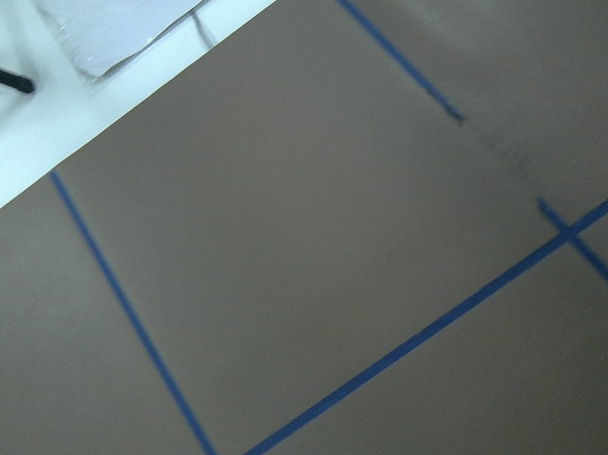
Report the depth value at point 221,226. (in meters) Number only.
0.501
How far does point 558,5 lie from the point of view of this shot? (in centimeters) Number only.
47.7
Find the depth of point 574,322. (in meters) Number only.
0.405
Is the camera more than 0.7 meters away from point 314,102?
no
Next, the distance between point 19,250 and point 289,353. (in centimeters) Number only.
34.0
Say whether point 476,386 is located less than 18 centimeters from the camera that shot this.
no
